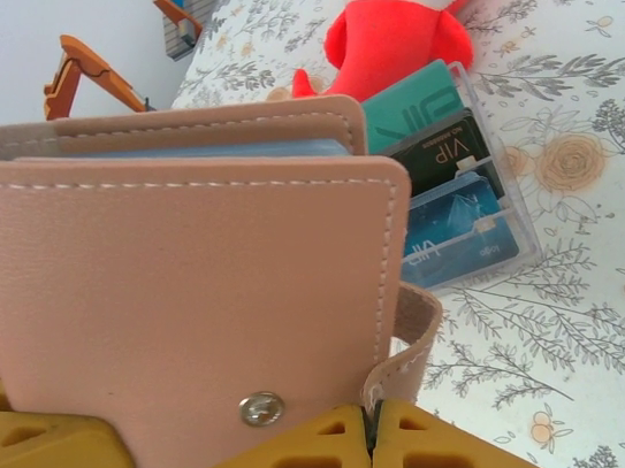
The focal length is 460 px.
Calling sorted(objects, key=lambda o: o.y) on pixel coordinates with y pointing down, which is last, the plain metal snap or the red plush toy?
The plain metal snap.
Suppose the robot picks up the red plush toy, then the plain metal snap. Which way does its hand move between the picks, left or right?
Left.
If this image were projected onto a thin screen and watched from in front of the screen, would the plain metal snap appear to the left or right of the red plush toy?
Left.
Would a line sliding down from the top of the photo reach the red plush toy before the plain metal snap?
Yes.
Would a stick that only spans the distance from the camera to the plain metal snap be long enough to touch the red plush toy from the camera?
No.
If two balls were rolled at equal speed straight from the camera, one to the plain metal snap and one to the red plush toy, which object would be hit first, the red plush toy or the plain metal snap?
The plain metal snap.
